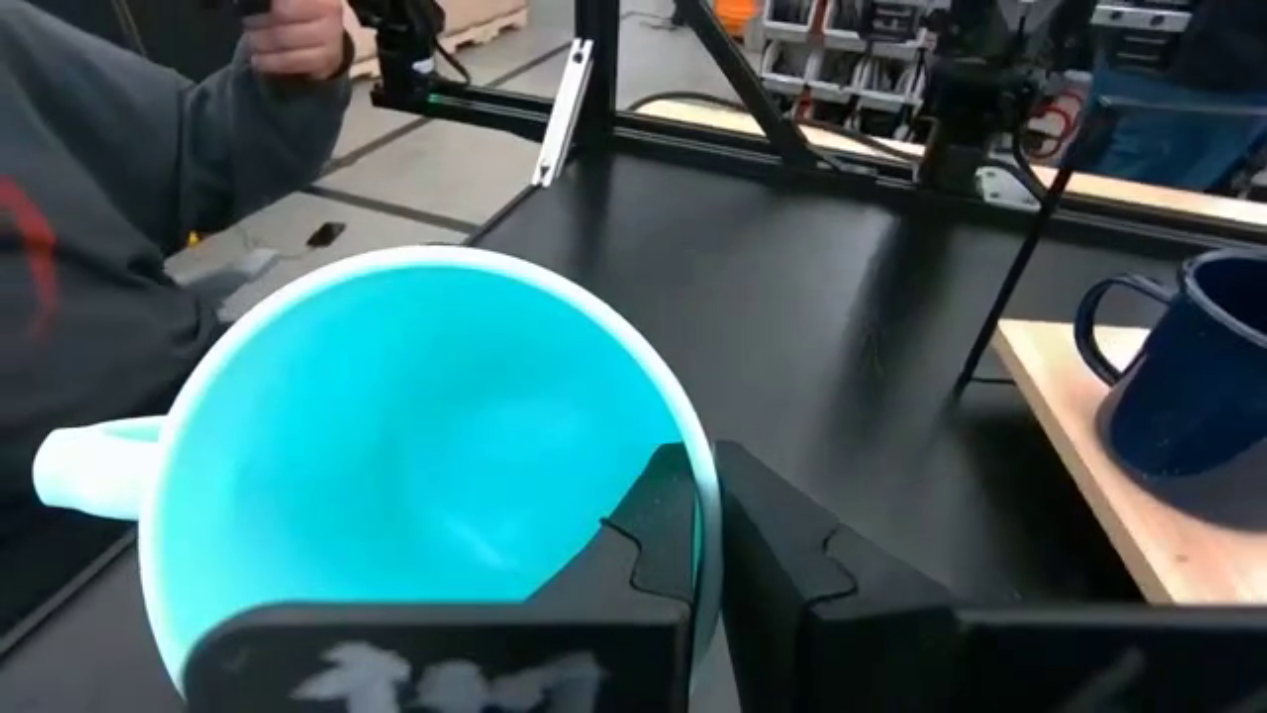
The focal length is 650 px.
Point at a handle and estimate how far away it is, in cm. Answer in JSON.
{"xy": [82, 466], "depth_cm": 11.4}
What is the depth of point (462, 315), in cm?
12.3
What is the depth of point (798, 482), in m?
0.346
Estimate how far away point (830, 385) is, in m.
0.407
